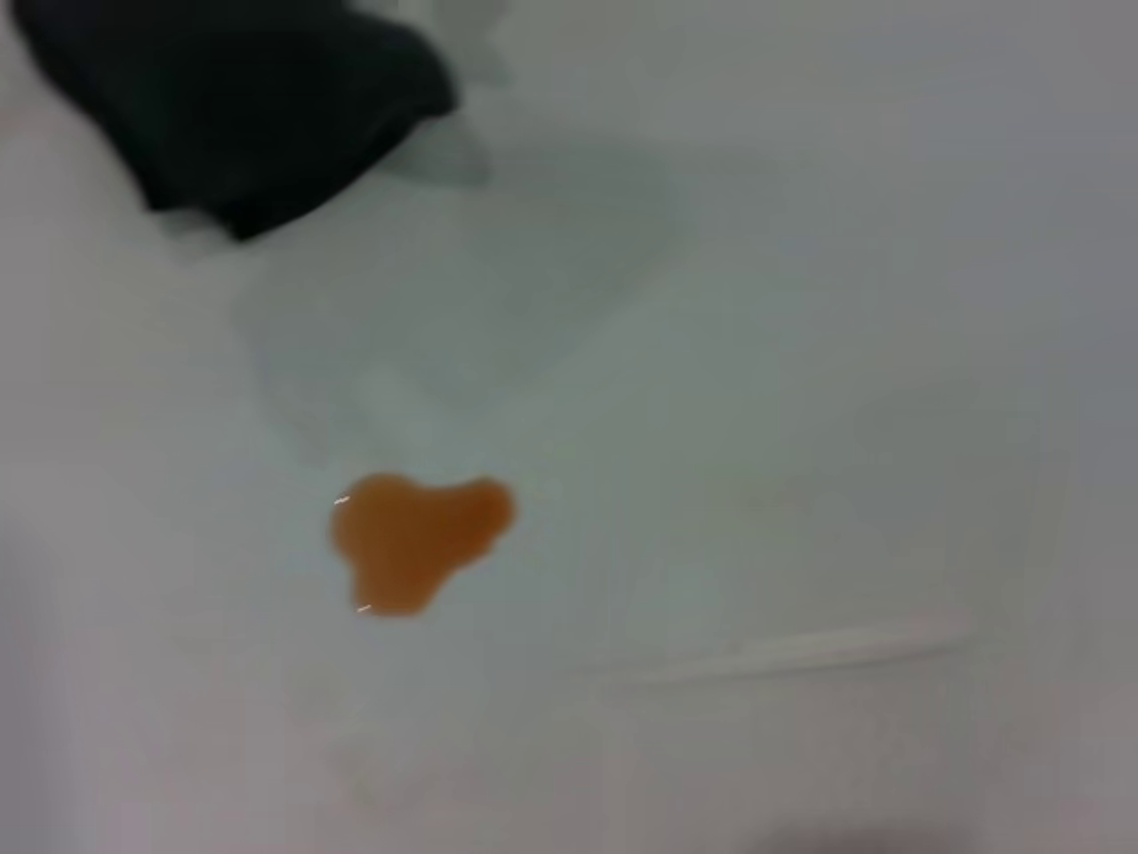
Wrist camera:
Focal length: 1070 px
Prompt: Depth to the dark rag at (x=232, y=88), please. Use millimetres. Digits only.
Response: 288

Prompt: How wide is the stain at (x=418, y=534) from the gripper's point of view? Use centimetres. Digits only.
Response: 3.9

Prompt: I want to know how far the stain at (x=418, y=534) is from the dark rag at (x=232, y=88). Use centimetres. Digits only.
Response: 12.9

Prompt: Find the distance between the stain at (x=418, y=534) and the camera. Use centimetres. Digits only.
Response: 26.6

